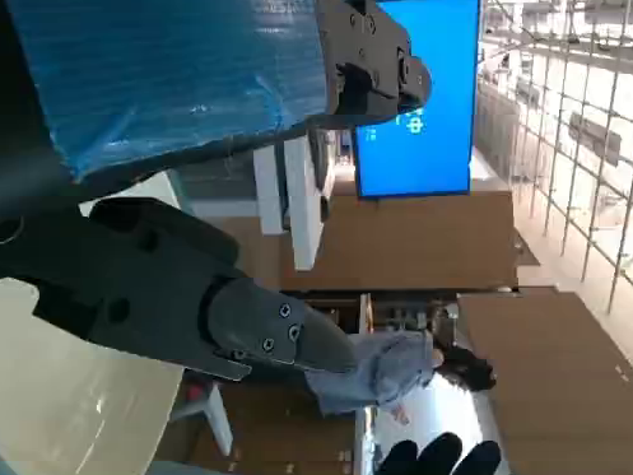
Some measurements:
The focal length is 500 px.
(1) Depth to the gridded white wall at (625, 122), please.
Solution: approximately 3.72 meters
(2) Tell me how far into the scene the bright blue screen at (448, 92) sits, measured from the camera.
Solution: approximately 1.29 meters
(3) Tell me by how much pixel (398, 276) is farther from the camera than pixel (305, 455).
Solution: approximately 0.80 meters
